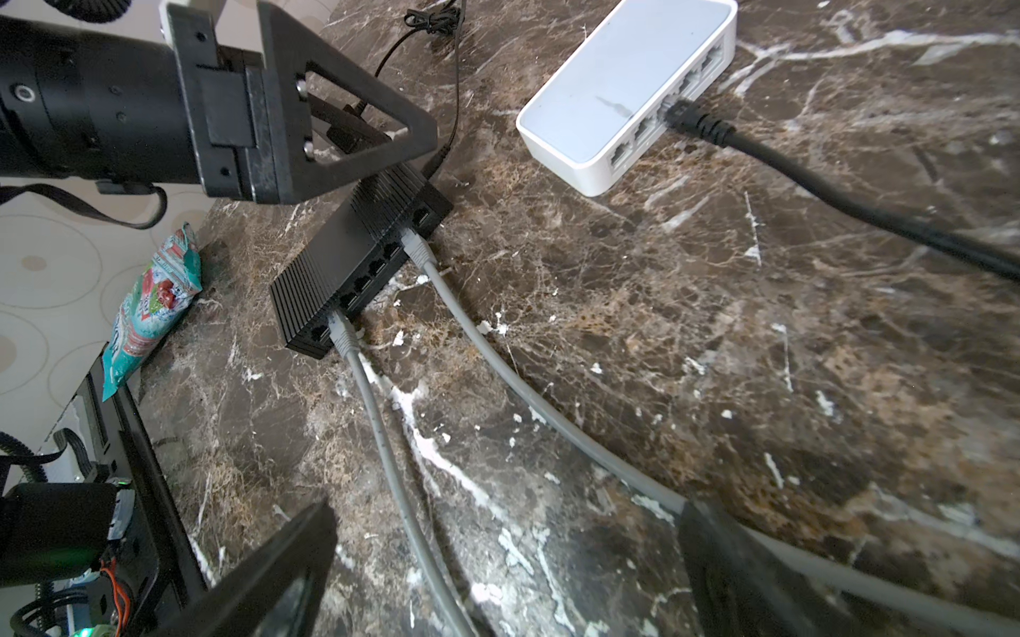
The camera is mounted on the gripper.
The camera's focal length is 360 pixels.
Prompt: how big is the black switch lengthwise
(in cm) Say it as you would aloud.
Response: fourteen centimetres

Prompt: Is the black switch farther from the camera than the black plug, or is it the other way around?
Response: the black switch

